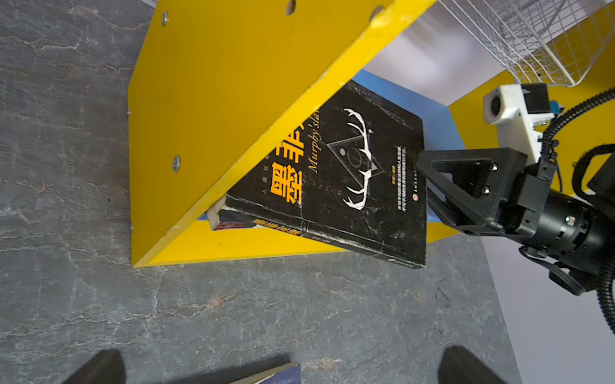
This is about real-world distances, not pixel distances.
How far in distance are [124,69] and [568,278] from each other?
515mm

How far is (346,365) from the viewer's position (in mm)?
422

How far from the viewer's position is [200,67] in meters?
0.191

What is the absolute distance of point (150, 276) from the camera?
0.998 ft

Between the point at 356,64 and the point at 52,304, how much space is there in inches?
11.68

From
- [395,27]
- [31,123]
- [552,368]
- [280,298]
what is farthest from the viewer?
[552,368]

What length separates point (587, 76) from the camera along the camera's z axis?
46.1 cm

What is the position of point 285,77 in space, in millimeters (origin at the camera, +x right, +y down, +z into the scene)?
(-9, -42, 123)

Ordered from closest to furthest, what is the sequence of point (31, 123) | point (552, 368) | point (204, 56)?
1. point (204, 56)
2. point (31, 123)
3. point (552, 368)

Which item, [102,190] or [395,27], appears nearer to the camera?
[395,27]

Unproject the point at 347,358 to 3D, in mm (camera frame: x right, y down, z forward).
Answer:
(49, 202, 426)

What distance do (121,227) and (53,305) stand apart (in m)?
0.082

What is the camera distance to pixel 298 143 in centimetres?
23.4

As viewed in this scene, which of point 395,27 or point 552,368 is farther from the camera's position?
point 552,368

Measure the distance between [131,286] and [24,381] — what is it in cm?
9.5

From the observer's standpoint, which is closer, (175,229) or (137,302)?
(175,229)

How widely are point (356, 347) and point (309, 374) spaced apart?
0.288 feet

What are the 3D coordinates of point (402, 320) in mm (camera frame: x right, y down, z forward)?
(145, 189, 525)

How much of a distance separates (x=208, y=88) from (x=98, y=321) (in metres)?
0.221

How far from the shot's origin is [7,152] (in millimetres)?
262

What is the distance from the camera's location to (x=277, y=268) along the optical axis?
0.406 m

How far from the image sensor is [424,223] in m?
0.317

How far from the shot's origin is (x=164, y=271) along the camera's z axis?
1.032 feet
